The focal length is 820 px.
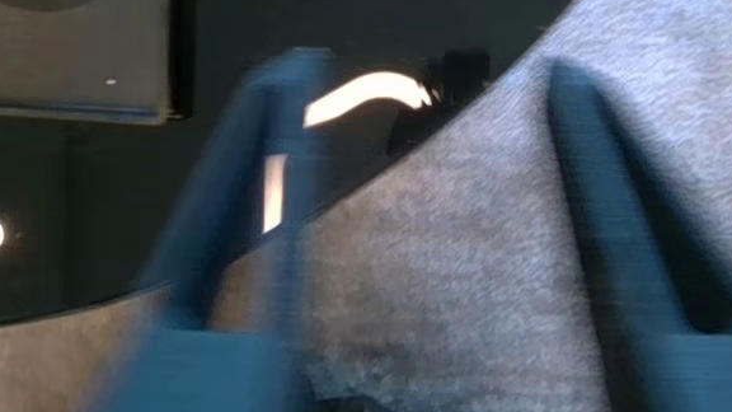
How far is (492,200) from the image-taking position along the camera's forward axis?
81.6cm

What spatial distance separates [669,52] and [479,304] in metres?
0.307

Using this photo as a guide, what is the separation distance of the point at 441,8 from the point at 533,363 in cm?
54.0

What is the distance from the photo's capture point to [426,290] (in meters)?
0.837

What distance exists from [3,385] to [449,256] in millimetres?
512

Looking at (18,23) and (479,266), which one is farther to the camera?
(479,266)

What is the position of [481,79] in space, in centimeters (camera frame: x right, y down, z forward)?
(5.2, -5.8, 36.9)

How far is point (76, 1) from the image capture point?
0.385 m

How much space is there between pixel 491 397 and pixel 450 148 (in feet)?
0.825

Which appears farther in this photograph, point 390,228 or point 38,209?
point 390,228

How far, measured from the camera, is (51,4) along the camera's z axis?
0.386 metres

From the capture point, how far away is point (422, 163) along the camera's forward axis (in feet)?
2.713

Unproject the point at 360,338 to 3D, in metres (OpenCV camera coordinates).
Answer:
(-0.007, 0.133, 0.857)

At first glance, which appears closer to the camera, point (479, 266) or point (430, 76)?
point (430, 76)

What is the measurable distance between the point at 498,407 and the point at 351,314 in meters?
0.173

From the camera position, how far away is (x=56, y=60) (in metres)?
0.390

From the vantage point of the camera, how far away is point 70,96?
0.392m

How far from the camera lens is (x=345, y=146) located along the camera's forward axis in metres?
0.383

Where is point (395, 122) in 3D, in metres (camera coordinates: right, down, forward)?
(0.013, -0.039, 0.378)

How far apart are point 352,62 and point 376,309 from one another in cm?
50.1

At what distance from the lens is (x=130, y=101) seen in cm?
38.8
